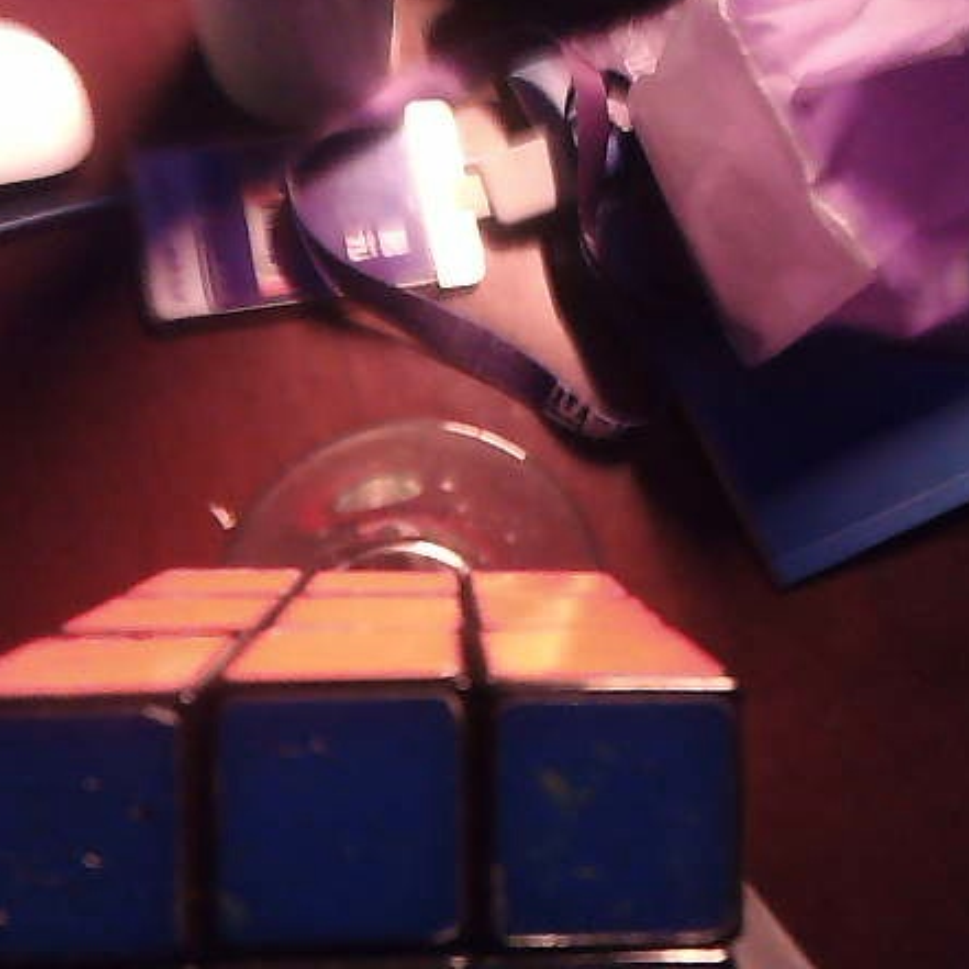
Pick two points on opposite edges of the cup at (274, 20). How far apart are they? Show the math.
True span ≈ 6.1 cm
Opposite edges: (196, 20), (394, 20)
Span in the image = 394 − 196 = 198 px
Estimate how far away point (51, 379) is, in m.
0.30
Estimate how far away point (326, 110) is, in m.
0.32
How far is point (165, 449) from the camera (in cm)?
29.9
